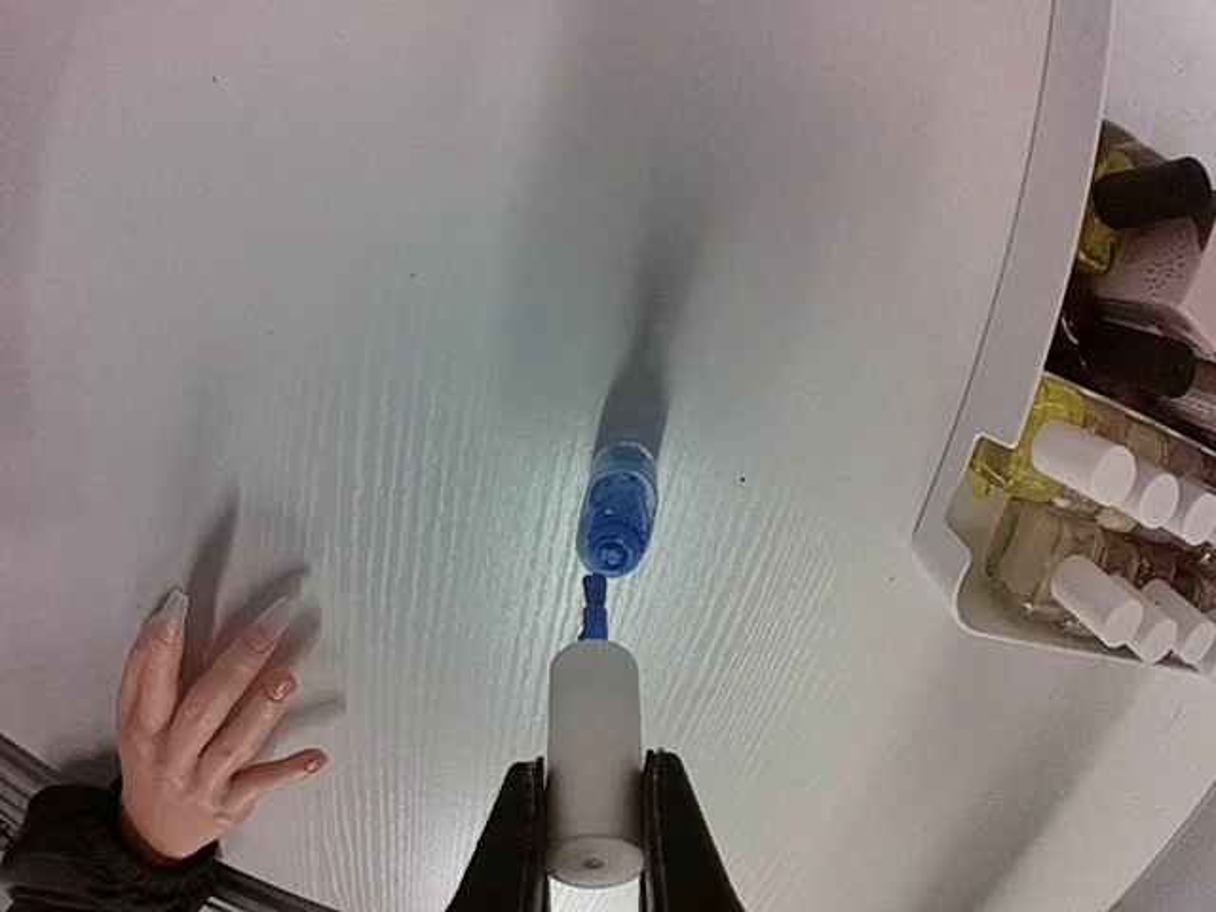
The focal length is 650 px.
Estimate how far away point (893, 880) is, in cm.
25.7
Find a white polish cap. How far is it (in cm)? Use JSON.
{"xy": [1091, 597], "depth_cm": 14.7}
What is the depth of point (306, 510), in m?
0.22
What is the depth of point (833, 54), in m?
0.16
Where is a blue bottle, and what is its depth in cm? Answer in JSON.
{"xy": [622, 493], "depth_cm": 16.5}
